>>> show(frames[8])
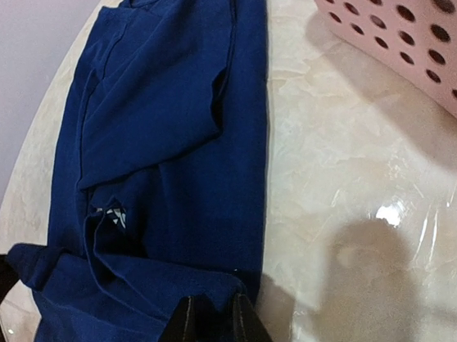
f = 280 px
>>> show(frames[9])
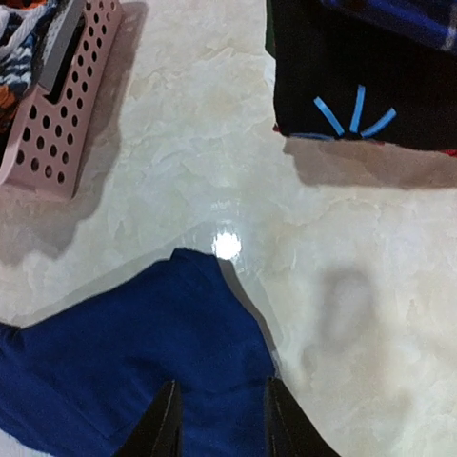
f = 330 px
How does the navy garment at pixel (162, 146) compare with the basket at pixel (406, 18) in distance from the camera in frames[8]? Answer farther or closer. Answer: farther
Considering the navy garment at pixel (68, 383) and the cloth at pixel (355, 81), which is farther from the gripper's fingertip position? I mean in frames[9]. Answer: navy garment
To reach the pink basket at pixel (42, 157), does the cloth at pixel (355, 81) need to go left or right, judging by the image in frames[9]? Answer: left
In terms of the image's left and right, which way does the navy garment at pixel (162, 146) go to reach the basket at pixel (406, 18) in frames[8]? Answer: right
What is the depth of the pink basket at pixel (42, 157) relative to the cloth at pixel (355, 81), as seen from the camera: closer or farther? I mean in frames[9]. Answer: farther
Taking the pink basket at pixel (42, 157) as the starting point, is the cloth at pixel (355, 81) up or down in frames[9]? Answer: up
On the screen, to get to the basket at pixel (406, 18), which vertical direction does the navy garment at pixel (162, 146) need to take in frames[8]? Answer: up
